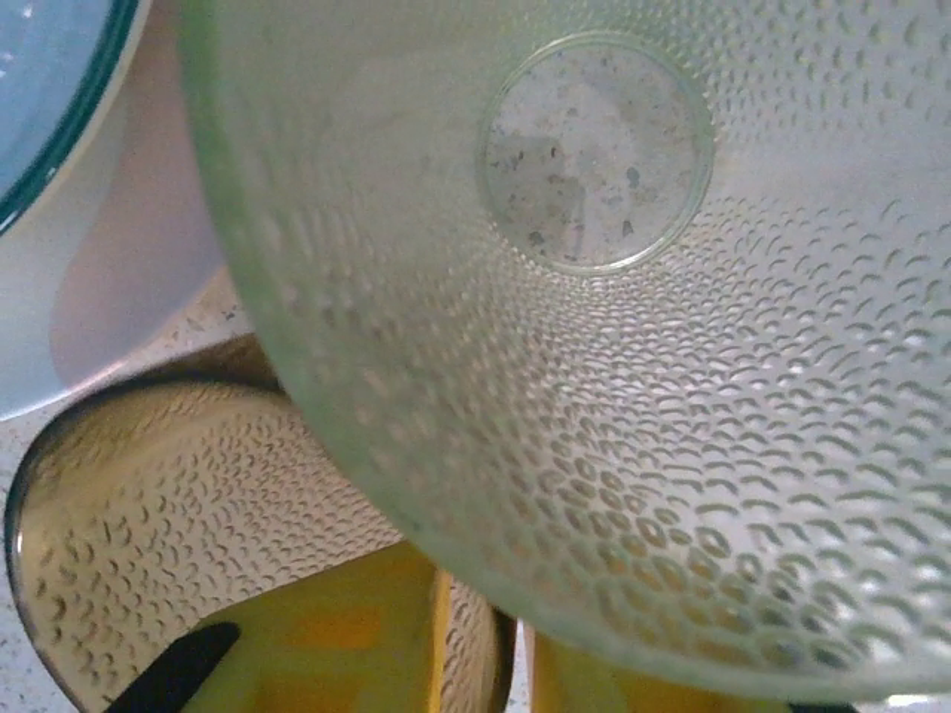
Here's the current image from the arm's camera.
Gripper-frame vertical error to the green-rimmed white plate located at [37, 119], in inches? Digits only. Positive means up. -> 2.5
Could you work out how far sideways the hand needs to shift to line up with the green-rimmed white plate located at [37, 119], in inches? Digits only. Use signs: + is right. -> -3.0
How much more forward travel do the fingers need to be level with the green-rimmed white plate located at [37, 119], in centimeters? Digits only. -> 3.7
